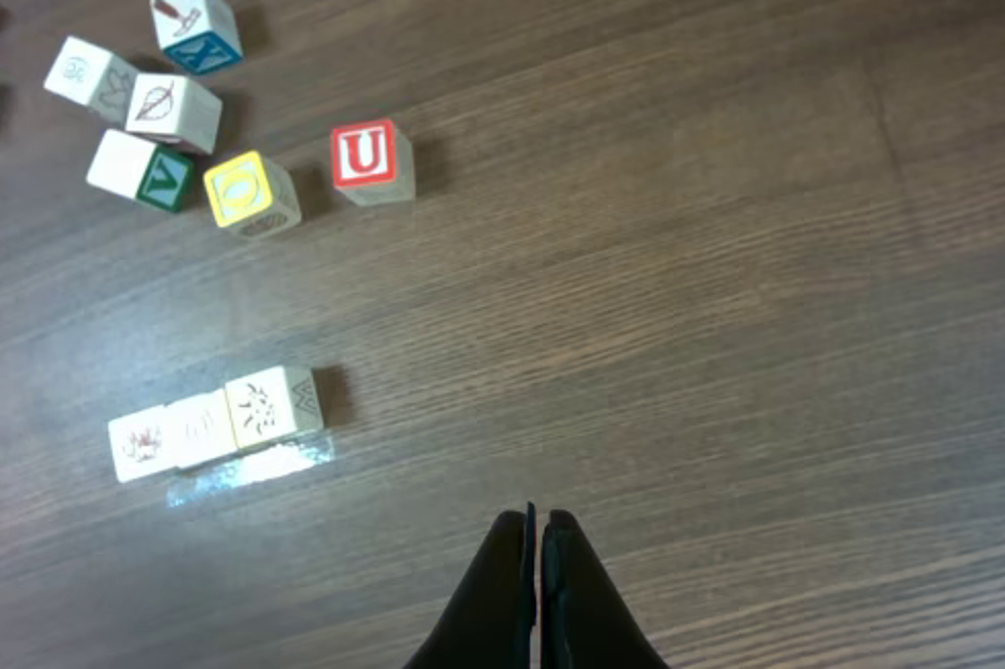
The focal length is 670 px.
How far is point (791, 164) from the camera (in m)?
0.307
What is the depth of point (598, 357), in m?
0.307
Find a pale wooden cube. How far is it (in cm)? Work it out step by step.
Location: (89, 76)
Edge pixels: (83, 105), (110, 54)
Size in the image = sqrt((110 - 83)^2 + (105 - 54)^2) = 58 px
Real size: about 2.9 cm
Distance from the camera = focal length * real size / size in the image = 670 * 2.9 / 58 = 33.5 cm
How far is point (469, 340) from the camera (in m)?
0.317
